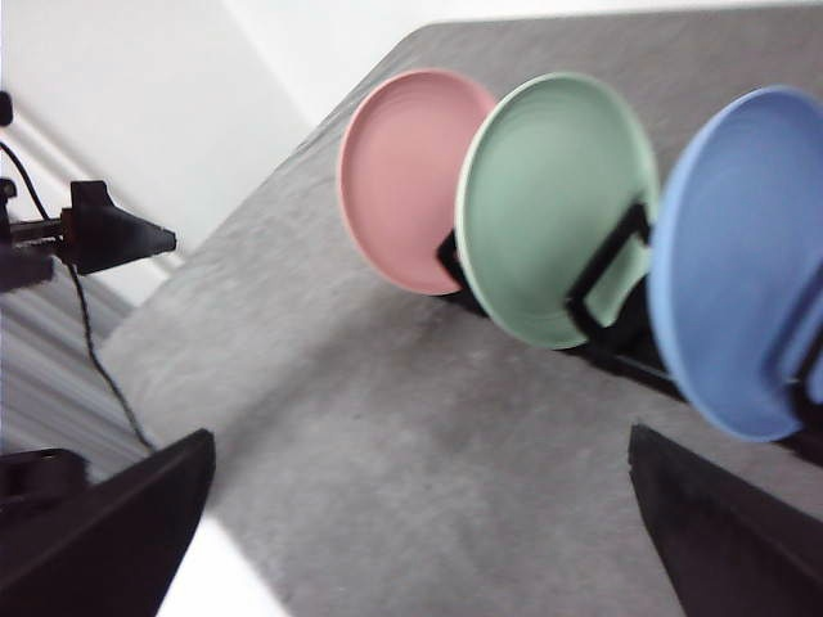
Q: How much lateral travel brings the tool tip in line with the pink plate at (409, 134)? (in inches)
A: 0.4 in to the left.
Q: What is the lateral distance, with direction, from the gripper tips to the blue plate at (736, 279)? (in inches)
A: 7.5 in to the right.
Q: For a student exercise: find the displacement, in the gripper frame, from the fingertips to the green plate at (558, 161). (in inches)
A: 4.0 in to the right, then 0.6 in up, then 13.5 in forward.
Q: I'm the arm. In my wrist camera, how far is the pink plate at (409, 134) above or below where I'm pointing? (in inches)
A: 1.1 in up.
